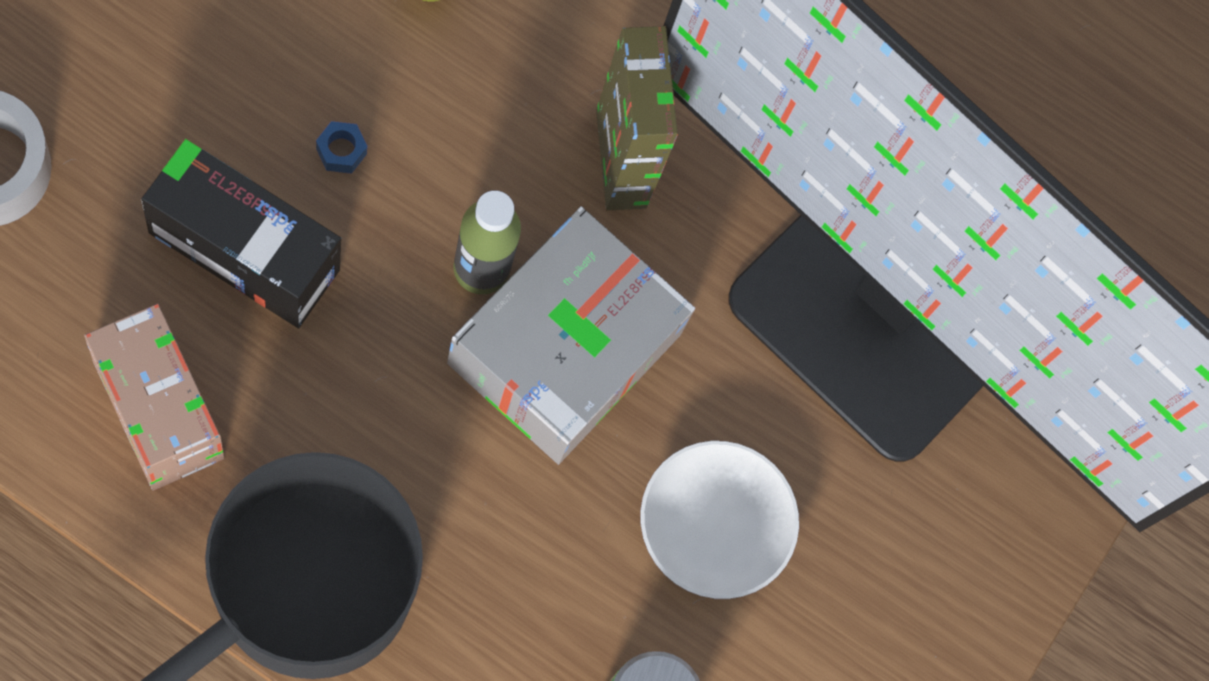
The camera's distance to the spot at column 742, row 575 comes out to 1.9 meters.
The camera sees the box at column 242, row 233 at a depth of 1.9 meters.
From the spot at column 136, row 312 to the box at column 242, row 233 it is 0.1 meters.
